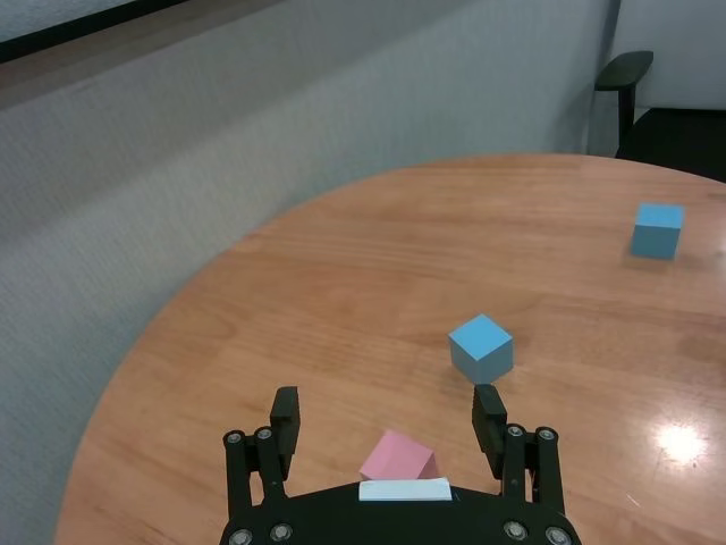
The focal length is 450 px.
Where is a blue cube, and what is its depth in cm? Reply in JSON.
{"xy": [482, 351], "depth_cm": 28.3}
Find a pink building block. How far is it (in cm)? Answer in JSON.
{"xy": [397, 459], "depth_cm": 24.1}
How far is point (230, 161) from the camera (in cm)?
49.3
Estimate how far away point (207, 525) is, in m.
0.27
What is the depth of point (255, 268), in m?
0.47
